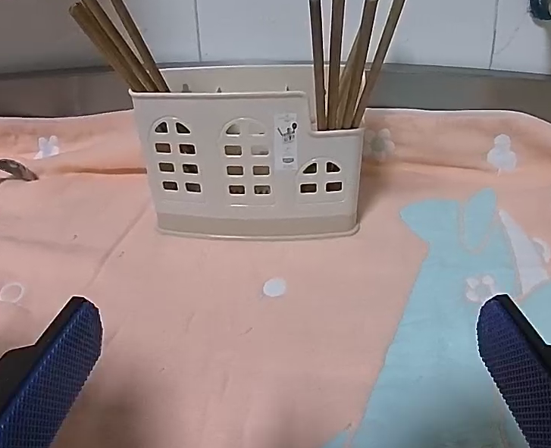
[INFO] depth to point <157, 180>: 408 millimetres
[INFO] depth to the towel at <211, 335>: 340 millimetres
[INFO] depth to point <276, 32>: 473 millimetres
